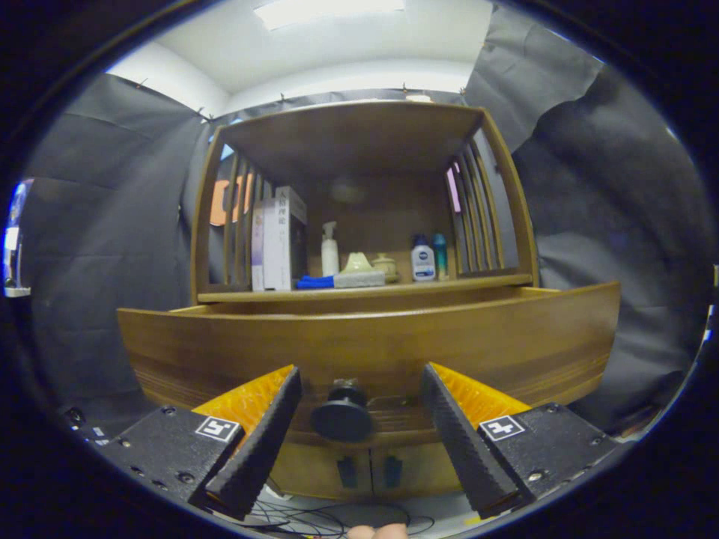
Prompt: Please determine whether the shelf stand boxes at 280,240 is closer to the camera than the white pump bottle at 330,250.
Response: Yep

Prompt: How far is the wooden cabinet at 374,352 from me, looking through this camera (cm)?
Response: Around 14.1 centimeters

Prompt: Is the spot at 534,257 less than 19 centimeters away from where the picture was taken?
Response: Nope

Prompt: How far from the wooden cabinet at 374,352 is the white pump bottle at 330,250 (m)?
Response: Around 0.520 meters

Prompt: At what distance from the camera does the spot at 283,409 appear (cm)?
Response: Around 9.5 centimeters

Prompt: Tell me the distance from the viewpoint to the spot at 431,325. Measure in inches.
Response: Around 5.5 inches

